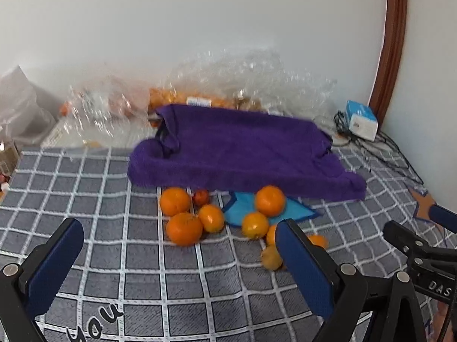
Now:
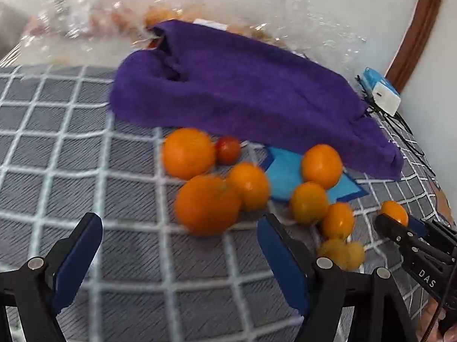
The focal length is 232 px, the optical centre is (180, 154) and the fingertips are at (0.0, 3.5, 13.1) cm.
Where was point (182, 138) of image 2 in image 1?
[171, 193]
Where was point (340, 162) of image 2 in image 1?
[282, 196]
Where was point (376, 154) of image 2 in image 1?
[328, 184]
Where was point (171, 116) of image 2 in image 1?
[167, 180]
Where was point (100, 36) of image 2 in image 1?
[117, 122]
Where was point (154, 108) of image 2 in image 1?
[156, 176]
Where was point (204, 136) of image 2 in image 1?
[185, 191]
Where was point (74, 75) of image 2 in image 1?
[104, 155]
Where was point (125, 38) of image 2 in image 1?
[136, 121]
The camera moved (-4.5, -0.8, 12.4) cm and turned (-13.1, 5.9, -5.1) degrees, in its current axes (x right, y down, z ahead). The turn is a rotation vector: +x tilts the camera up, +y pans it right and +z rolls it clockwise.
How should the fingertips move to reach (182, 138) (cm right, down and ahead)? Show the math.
Match in image 1: (171, 193)
Lens distortion: small
With the camera's turn undone = (171, 193) rotated by (13.1, -5.9, 5.1) degrees = (146, 138)
Shift in x = 146 − 182 = -36 px
Pixels from centre = 146 − 180 = -34 px
Depth = (focal length × move right − pixels from centre × move ahead) / shift = (232 × (-4.5) − (-34) × 12.4) / (-36) = (-1044 − (-421.6)) / (-36) = -622.4 / (-36) = 17.3 cm
Right of the camera = (x − centre x) × depth / focal length = (182 − 180) × 17.3 / 232 = 0.1 cm
Down from the camera = (y − centre y) × depth / focal length = (138 − 154) × 17.3 / 232 = -1.2 cm
Offset = (right, down, depth) − fingertips = (0.1, -1.2, 17.3) − (0.0, 3.5, 13.1) = (0.1, -4.7, 4.2) cm
If I closed now, would that point be between the fingertips? no
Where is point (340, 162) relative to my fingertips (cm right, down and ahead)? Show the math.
Match in image 1: (282, 196)
Lens distortion: too large to triangulate
Depth ≈ 17.3 cm
Right of the camera ≈ 14.5 cm
Down from the camera ≈ 0.7 cm
Offset = (right, down, depth) − fingertips = (14.5, 0.7, 17.3) − (0.0, 3.5, 13.1) = (14.5, -2.8, 4.2) cm
If I closed now, would that point be between the fingertips? no
